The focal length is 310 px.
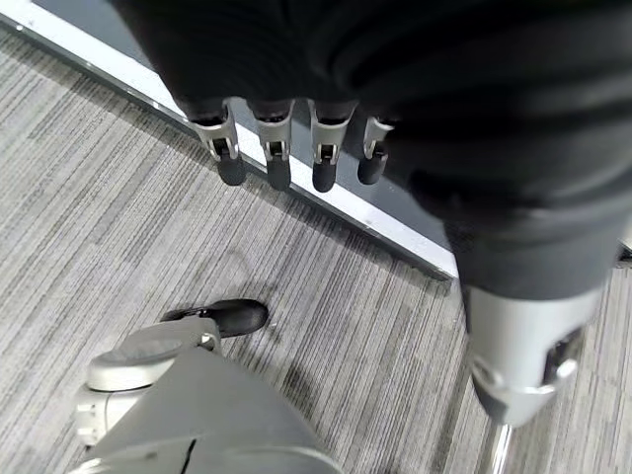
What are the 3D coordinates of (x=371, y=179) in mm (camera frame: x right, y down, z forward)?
(31, -47, 190)

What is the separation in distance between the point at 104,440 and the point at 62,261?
496 millimetres

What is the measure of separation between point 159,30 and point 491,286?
0.286 ft

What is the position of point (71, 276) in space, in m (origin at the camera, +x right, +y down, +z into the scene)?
(-0.422, 0.037, 0.521)

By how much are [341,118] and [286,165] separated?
0.06 metres

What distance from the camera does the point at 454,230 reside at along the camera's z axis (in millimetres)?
63

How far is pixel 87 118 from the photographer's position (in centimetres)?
57.9

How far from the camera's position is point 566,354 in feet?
0.26

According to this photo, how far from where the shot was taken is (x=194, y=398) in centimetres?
20.1

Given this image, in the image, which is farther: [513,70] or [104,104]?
[104,104]

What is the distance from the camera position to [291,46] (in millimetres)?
62

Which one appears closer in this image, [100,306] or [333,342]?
[100,306]

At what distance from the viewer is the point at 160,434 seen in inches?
6.44

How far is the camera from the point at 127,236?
0.56 m

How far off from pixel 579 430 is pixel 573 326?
3.280 feet

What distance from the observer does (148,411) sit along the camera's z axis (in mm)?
186

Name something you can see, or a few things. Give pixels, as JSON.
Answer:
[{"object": "grey striped floor", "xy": [119, 216]}]

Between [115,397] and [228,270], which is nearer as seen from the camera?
[115,397]
